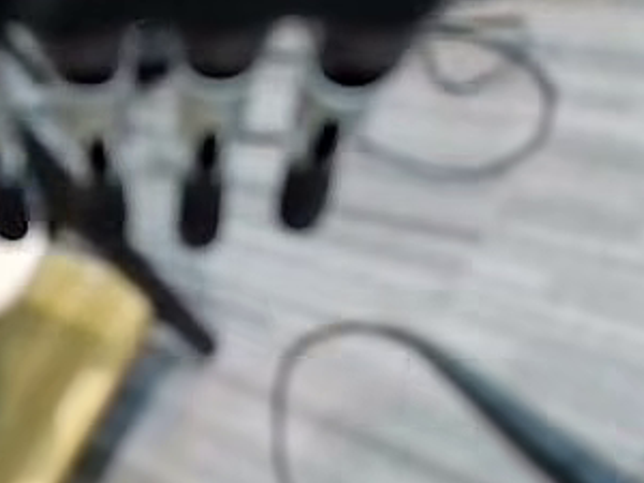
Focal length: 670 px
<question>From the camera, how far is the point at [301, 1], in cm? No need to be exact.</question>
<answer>9 centimetres</answer>
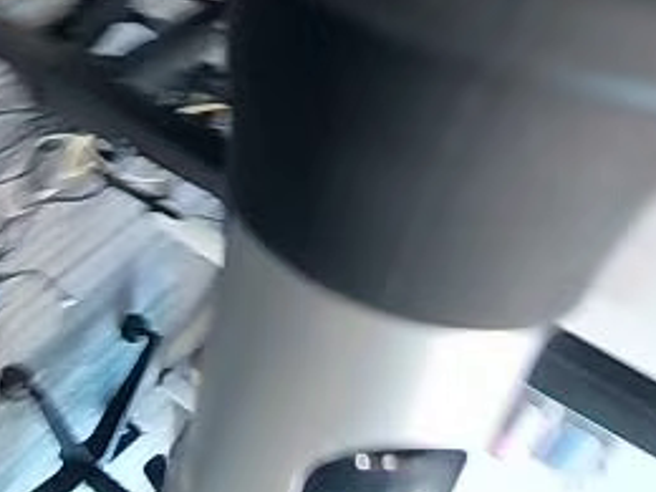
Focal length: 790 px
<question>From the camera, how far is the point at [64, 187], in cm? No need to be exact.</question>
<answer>132 centimetres</answer>
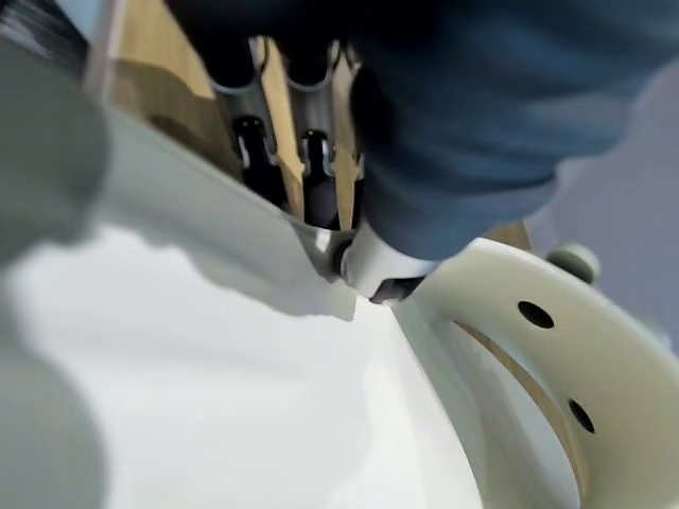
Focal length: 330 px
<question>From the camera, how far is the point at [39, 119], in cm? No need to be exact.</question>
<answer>11 centimetres</answer>
